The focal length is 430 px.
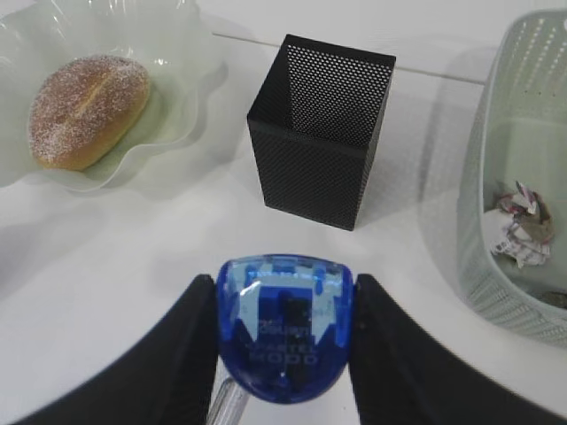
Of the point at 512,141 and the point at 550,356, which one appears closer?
the point at 550,356

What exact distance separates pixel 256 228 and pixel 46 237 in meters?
0.166

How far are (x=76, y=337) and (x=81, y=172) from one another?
13.0cm

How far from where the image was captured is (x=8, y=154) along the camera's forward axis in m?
0.346

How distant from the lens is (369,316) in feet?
0.306

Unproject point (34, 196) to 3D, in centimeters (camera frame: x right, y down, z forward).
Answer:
(-20.8, 0.1, 36.4)

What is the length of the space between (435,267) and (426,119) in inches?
5.23

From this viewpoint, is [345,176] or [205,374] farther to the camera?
[345,176]

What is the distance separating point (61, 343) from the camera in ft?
0.996

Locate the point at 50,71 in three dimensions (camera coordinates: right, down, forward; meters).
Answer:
(-0.217, -0.115, 0.407)

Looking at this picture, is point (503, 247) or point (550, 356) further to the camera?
point (503, 247)

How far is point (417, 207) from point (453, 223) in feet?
0.090

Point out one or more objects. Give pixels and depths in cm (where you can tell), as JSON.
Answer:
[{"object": "bread", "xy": [87, 110], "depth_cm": 32.5}, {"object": "basket", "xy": [495, 187], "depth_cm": 33.2}, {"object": "blue pencil sharpener", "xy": [285, 328], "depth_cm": 10.8}, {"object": "pen holder", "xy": [320, 131]}, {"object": "plate", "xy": [186, 53], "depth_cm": 38.8}]

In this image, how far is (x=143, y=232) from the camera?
0.340m

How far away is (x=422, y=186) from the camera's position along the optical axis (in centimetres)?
34.1

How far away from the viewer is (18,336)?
309 millimetres

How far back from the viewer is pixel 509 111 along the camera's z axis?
0.356 meters

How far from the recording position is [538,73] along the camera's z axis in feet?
1.081
